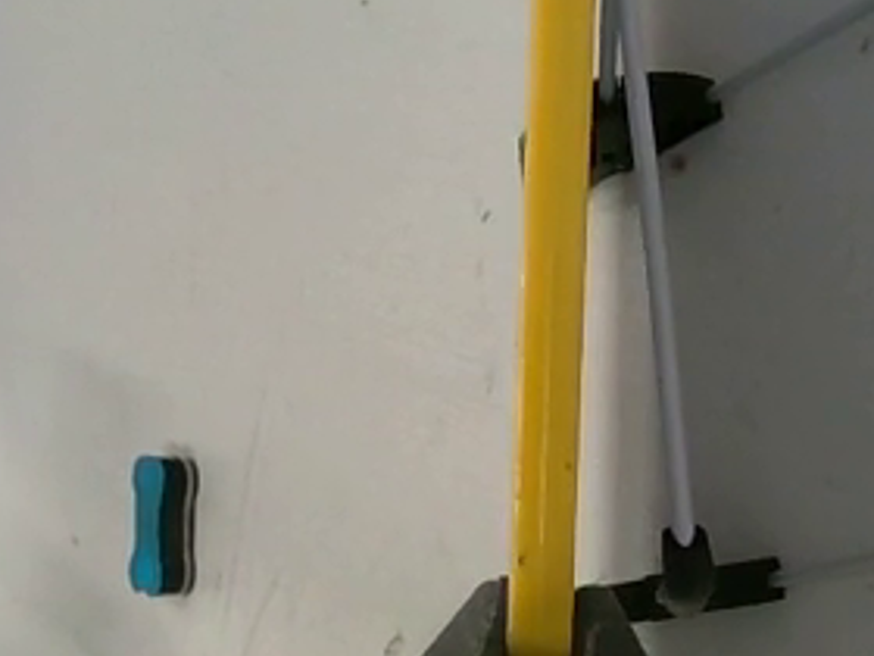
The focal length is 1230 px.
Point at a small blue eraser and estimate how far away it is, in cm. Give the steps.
Position in the image: (166, 479)
Edges: (162, 457), (162, 595)
Size in the image = 595 - 457 = 138 px
Actual size ≈ 7.1 cm
Depth = focal length * actual size / size in the image = 1230 * 7.1 / 138 = 63.3 cm
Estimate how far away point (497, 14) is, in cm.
45.8
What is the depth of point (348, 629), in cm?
53.2
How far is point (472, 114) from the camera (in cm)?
46.9
